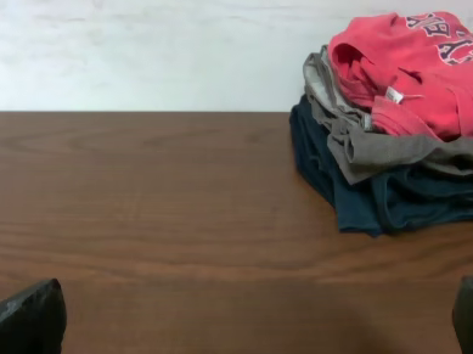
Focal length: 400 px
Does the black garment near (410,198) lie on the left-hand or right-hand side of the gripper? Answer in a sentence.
It's right for the black garment near (410,198).
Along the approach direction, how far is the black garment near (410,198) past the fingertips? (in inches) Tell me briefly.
Roughly 9.5 inches ahead of the tips.
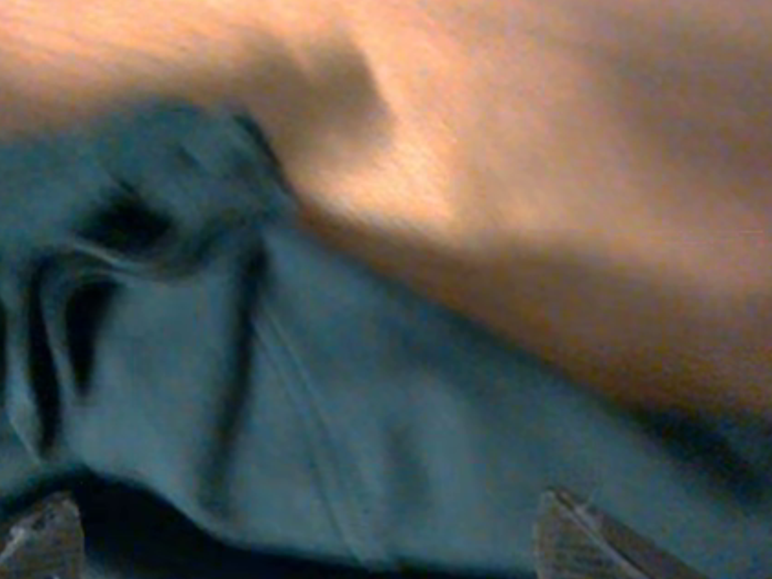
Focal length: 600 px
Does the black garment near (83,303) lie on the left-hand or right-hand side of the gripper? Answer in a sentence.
It's left for the black garment.
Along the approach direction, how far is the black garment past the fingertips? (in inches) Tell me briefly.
Roughly 4.9 inches ahead of the tips.
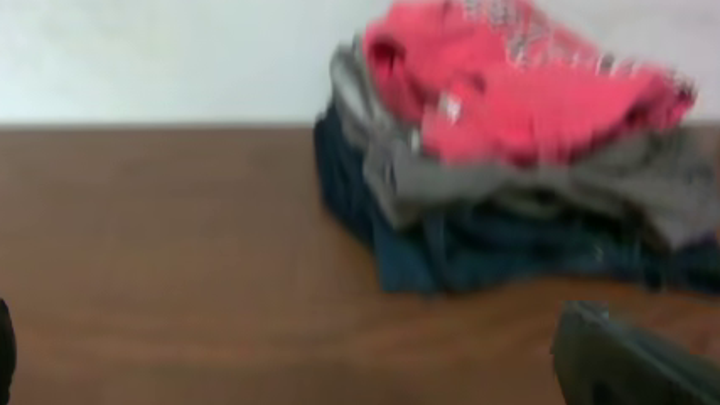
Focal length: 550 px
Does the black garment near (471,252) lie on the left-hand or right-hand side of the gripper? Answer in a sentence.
It's right for the black garment.
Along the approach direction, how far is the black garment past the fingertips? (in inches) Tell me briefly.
Roughly 9.1 inches ahead of the tips.
